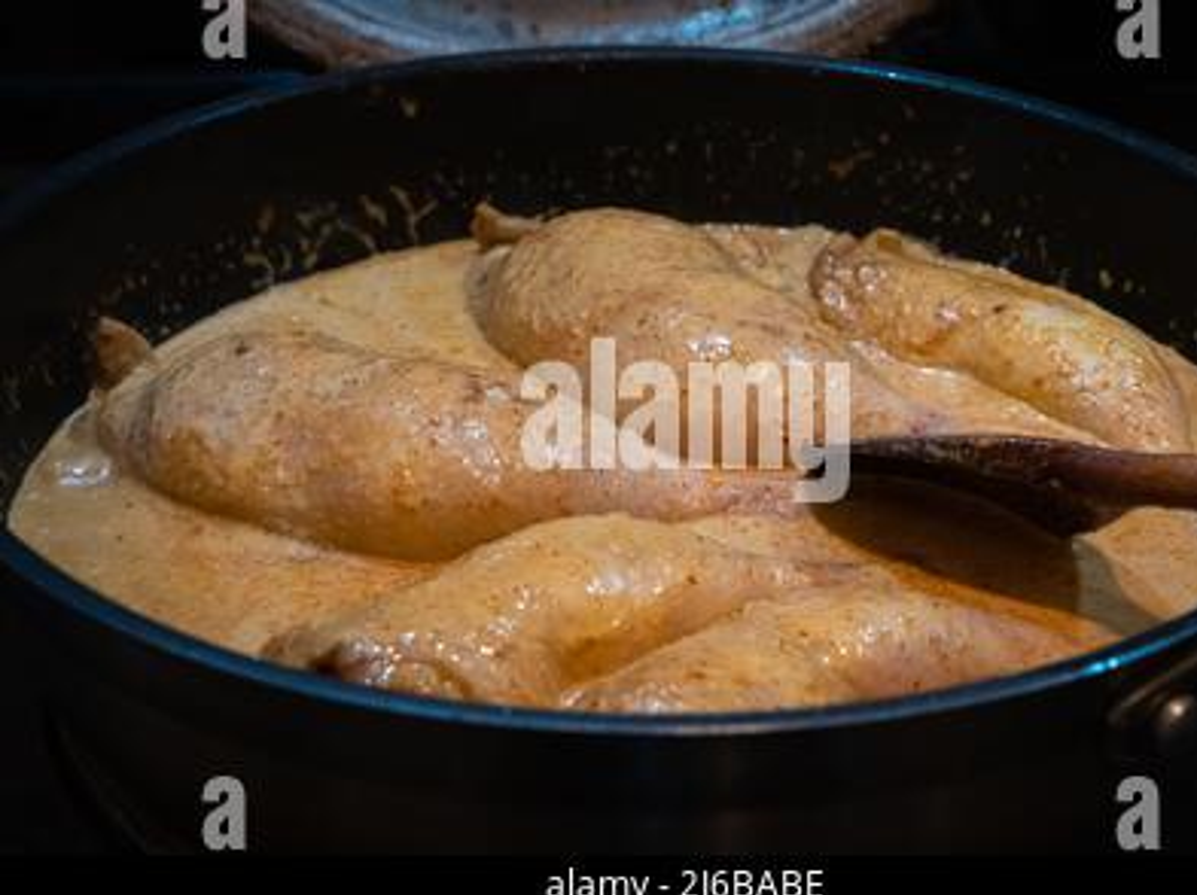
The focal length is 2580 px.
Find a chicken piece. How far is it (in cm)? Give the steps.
Location: (373, 449)
Opposite edges: (98, 406), (787, 503)
Apparent size = sqrt((787 - 98)^2 + (503 - 406)^2) = 696 px
Actual size: about 14.8 cm
Distance = focal length * actual size / apparent size = 2580 * 14.8 / 696 = 54.9 cm
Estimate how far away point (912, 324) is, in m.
0.599
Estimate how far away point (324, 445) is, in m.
0.547
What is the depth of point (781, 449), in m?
0.558
